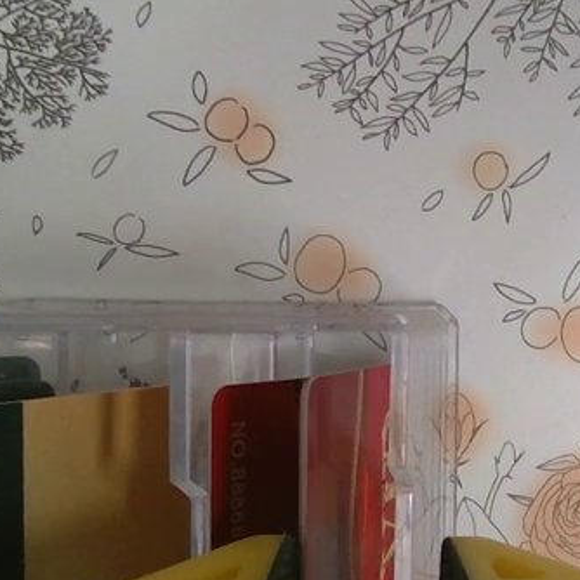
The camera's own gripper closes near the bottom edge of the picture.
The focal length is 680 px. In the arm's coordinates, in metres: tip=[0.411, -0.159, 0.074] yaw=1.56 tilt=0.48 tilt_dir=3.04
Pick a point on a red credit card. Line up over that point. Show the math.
Red credit card: at (342, 459)
Spot straight below the gripper: (367, 556)
Offset right in the image ≈ -0.004 m
Offset up in the image ≈ 0.014 m
Image right, in the arm's axes = (cos(yaw), sin(yaw)) = (cos(1.56), sin(1.56)) = (0.011, 1.000)
Image up, in the arm's axes = (-sin(yaw), cos(yaw)) = (-1.000, 0.011)
Move = offset right × image right + offset up × image up = -0.004 × (0.011, 1.000) + 0.014 × (-1.000, 0.011) = (-0.014, -0.004) m
Target = tip + move = (0.411, -0.159) + (-0.014, -0.004) = (0.397, -0.163) m
Distance to move = √((-0.014)² + (-0.004)²) = 0.015 m
Lined up already (within 0.02 m)? 0.015 < 0.02, so yes
